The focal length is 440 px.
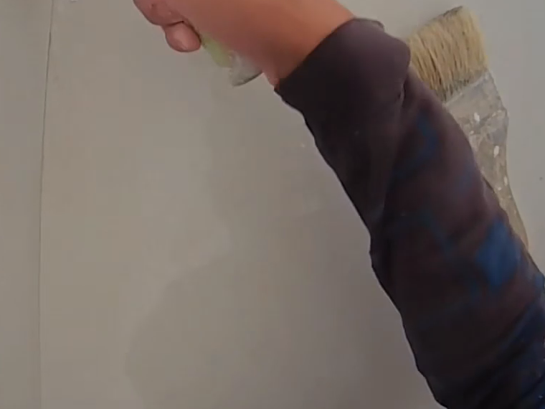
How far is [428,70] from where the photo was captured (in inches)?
10.32

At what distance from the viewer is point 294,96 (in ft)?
0.651

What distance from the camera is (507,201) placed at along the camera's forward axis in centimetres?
29.9

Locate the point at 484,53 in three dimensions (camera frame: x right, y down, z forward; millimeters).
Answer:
(154, -104, 268)

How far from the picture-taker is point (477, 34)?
26.4cm

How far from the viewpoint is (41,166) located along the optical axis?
0.275 m

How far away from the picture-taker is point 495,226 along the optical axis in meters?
0.196

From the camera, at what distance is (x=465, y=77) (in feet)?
0.879

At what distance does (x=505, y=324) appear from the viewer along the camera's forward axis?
0.196m

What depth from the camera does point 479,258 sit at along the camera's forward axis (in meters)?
0.193
